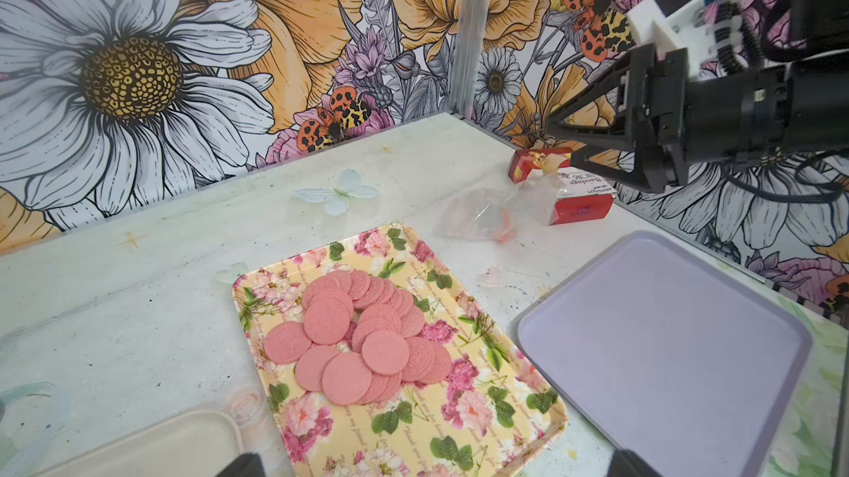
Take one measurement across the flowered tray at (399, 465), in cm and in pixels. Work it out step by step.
True size ≈ 21.9 cm
Edges: (284, 442), (521, 354)
Size in the image = √((521 − 284)² + (442 − 354)²) = 253 px
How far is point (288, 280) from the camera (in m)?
0.399
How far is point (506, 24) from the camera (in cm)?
68.4
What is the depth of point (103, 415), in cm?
28.6
